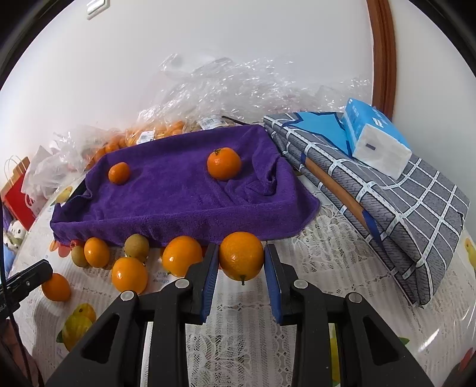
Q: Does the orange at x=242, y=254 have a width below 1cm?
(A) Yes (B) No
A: B
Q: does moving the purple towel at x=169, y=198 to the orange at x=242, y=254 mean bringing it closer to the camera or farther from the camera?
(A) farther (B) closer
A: B
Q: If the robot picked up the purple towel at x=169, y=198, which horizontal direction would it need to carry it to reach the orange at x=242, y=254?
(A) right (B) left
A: A
